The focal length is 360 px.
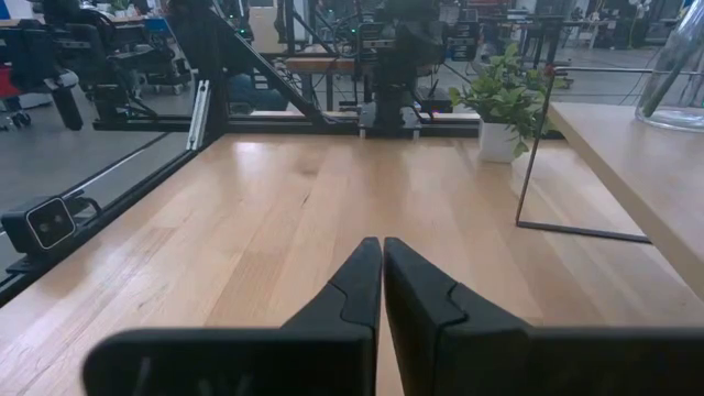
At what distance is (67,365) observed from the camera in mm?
257

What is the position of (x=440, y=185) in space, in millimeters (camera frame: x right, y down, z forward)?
(131, -17, 522)

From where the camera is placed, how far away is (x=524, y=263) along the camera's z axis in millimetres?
362

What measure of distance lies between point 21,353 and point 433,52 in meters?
0.547

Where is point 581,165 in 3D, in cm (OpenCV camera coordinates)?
(37.2, -5.1, 57.1)

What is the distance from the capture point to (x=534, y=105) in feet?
1.776

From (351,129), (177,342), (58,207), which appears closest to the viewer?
(177,342)

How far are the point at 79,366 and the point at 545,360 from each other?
1.074ft

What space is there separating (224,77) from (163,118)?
0.186 meters

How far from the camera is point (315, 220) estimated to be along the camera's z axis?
43.8cm

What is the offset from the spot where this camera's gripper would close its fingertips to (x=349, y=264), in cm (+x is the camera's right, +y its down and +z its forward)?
(-1.1, -0.3, -2.5)

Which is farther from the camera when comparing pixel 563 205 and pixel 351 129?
pixel 351 129

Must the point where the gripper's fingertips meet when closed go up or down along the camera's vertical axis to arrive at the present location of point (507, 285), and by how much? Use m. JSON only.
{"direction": "down", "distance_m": 0.064}

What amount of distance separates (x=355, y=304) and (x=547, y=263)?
0.361 meters

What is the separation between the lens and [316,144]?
675 millimetres

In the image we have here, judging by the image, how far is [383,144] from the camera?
2.198 ft

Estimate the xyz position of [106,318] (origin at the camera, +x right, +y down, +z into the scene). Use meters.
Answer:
(-0.207, 0.102, 0.298)

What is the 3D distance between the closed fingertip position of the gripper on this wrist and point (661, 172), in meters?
0.190

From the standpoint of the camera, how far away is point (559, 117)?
1.028 feet

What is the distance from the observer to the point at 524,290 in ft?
1.070

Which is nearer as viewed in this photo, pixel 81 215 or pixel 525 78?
pixel 81 215

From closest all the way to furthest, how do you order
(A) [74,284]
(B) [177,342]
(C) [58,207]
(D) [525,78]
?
(B) [177,342], (A) [74,284], (C) [58,207], (D) [525,78]

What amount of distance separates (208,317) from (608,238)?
0.428 meters

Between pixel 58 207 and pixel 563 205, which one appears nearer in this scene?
pixel 58 207

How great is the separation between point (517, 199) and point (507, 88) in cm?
18.5

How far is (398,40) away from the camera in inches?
20.52

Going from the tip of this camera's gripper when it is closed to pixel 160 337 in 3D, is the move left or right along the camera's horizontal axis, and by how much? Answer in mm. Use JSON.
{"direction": "left", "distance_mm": 29}
